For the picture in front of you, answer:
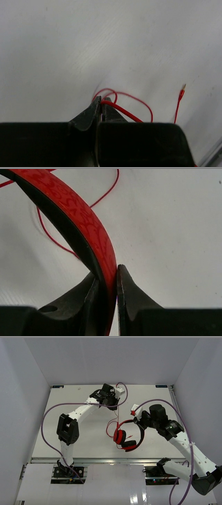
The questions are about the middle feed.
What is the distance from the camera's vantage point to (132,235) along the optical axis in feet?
1.270

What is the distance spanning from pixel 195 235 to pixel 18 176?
1.234ft

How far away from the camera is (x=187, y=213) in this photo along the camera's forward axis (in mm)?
412

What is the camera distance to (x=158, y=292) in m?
0.395

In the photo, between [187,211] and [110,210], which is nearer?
[110,210]

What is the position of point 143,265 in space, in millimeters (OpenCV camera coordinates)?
(58, 23, 390)

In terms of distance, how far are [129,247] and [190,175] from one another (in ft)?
0.633

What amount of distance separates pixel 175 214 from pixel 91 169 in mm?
176

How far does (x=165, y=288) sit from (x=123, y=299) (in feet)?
1.073

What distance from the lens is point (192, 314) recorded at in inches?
1.33

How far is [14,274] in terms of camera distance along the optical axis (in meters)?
0.344

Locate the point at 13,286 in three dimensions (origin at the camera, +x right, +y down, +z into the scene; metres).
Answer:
(-0.152, 0.053, 0.343)

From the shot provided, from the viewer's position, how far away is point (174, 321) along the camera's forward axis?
0.033 m

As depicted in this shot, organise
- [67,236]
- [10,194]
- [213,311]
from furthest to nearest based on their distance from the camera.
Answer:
[10,194] > [67,236] > [213,311]

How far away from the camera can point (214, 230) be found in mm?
425

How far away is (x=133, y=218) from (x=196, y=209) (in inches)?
5.28

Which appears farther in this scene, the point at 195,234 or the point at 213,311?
the point at 195,234

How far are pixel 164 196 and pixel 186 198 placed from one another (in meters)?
0.049

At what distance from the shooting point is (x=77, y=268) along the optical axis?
365 mm

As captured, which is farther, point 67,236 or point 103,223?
point 103,223

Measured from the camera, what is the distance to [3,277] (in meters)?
0.341

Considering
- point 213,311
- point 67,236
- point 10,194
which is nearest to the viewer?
point 213,311

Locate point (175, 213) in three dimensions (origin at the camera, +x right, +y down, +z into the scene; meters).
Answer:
(0.124, -0.074, 0.407)
